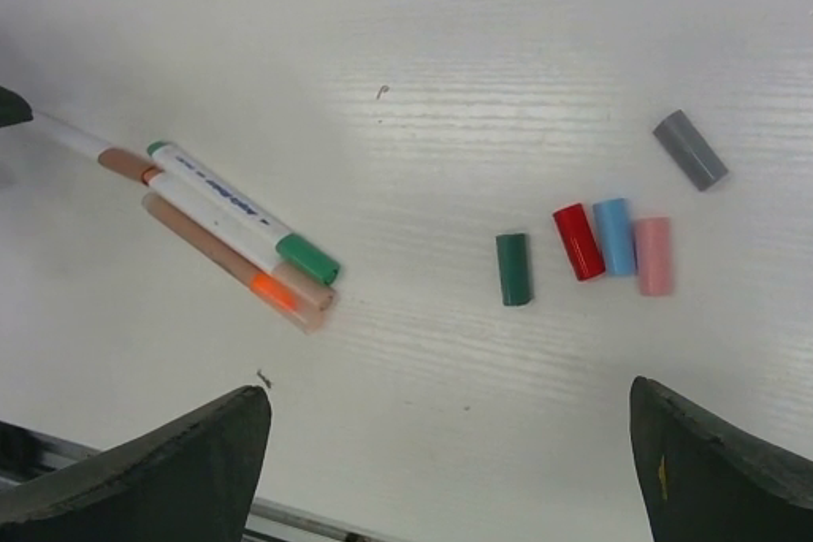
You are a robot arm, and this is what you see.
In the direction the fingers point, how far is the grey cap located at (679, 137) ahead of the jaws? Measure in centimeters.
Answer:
11.9 cm
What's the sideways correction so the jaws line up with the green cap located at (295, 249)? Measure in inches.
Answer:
Left by 3.0 in
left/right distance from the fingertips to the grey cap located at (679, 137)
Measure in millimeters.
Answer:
Right by 84 mm
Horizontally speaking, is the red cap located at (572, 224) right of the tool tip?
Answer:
Yes
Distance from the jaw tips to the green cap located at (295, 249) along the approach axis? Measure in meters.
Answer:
0.136 m
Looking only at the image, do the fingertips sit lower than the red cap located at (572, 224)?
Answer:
Yes
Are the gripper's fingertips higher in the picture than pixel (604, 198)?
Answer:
No
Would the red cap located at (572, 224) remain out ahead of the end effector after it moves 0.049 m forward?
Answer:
Yes
